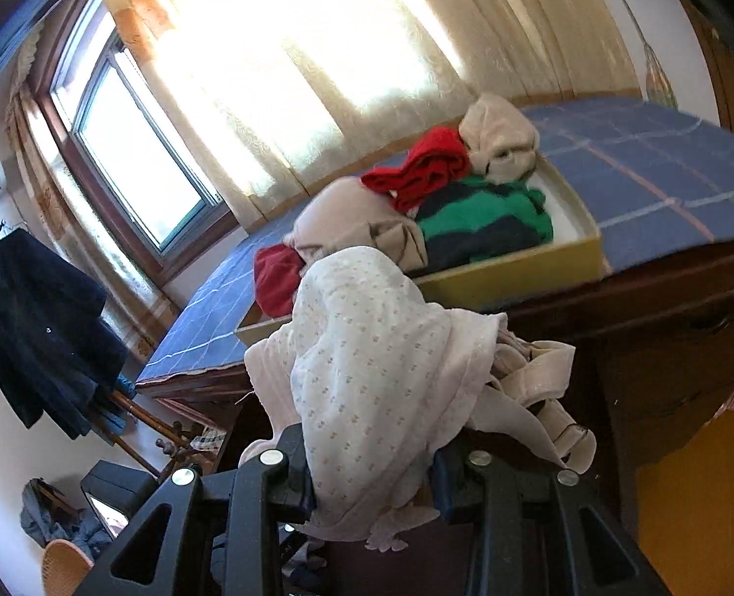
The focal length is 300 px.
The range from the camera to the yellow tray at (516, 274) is 0.153 metres.
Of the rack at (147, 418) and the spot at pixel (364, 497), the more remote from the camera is the rack at (147, 418).
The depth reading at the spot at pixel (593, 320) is 0.155 metres.
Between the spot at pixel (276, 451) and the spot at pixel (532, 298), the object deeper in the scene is the spot at pixel (532, 298).
